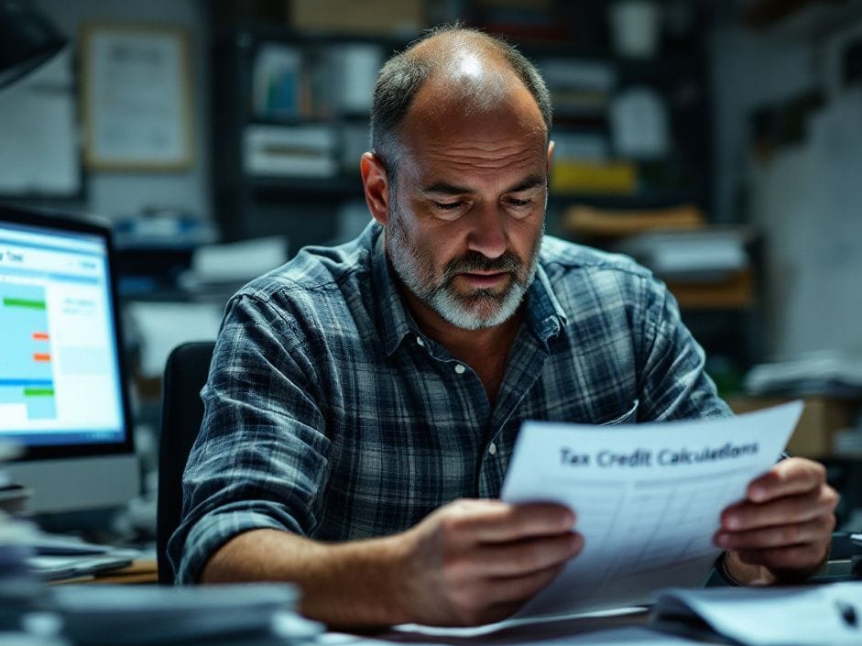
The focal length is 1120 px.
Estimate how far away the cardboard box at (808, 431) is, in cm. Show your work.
Opposite edges: (729, 406), (855, 406)
Physical size ≈ 28.2 cm
Size in the image = 855 − 729 = 126 px
Depth = focal length × physical size / size in the image = 1120 × 28.2 / 126 = 250.7 cm
